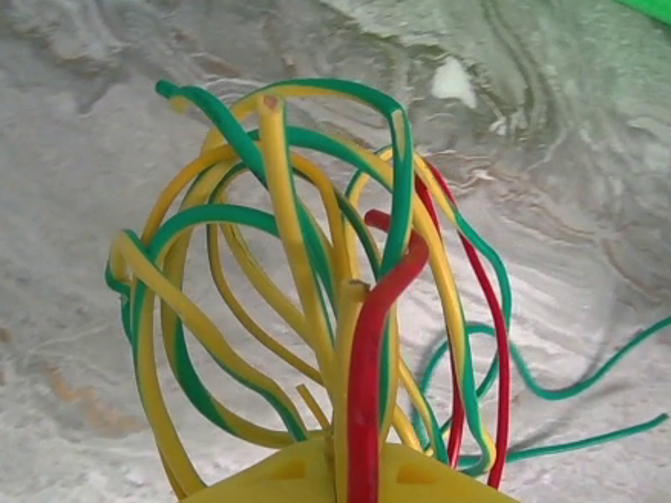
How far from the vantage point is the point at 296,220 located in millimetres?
86

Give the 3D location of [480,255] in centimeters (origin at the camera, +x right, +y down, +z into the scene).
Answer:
(5.6, 0.2, 23.3)

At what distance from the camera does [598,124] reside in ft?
0.895

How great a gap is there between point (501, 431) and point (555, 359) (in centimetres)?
6.9

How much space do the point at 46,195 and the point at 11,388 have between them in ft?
0.165

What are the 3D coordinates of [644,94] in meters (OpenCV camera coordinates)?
(0.151, -0.077, 0.291)

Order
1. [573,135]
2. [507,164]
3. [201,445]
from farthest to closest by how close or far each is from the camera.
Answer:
[573,135] > [507,164] > [201,445]

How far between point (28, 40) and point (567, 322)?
22.4 cm

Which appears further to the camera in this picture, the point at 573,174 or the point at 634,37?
the point at 634,37

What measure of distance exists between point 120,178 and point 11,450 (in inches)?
2.99

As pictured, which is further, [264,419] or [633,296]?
[633,296]

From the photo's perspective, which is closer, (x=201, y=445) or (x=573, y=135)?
(x=201, y=445)

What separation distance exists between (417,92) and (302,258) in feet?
0.499

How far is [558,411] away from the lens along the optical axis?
25.2 centimetres

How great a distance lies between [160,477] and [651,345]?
0.234m

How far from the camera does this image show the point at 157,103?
6.85 inches

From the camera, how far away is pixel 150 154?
17.2 cm

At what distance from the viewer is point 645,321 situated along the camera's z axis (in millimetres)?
285

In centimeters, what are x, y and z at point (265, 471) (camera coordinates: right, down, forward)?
(-0.9, 3.0, 8.1)

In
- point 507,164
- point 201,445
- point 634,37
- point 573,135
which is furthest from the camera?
point 634,37

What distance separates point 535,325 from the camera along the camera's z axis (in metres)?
0.248

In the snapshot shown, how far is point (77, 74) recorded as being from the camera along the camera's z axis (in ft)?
0.537

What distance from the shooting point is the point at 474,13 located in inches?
9.35
